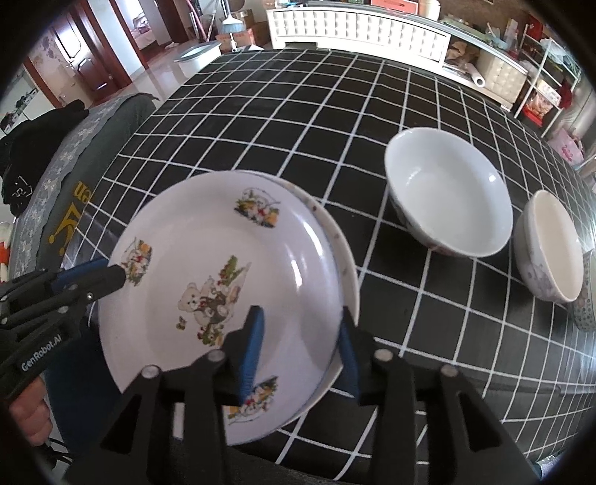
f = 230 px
The camera depth at the white glazed bear-print plate at (223, 283) is 14.3 cm.
The estimated depth of the surface at (277, 58) from the camera is 31.1 cm.
Of the surface at (213, 85) and the surface at (407, 112), the one nearer the lens is the surface at (407, 112).
The nearer to the camera, of the surface at (419, 385) and the surface at (205, 171), is the surface at (419, 385).
The surface at (410, 115) sits 22.7 cm from the camera.
The distance from the camera to the surface at (130, 292) is 14.1 cm.
The distance separating the surface at (213, 85) and the white glazed bear-print plate at (223, 283) is roughly 35.8 cm.
As the crow flies, the surface at (410, 115) to the surface at (205, 171) is 25.9 cm.
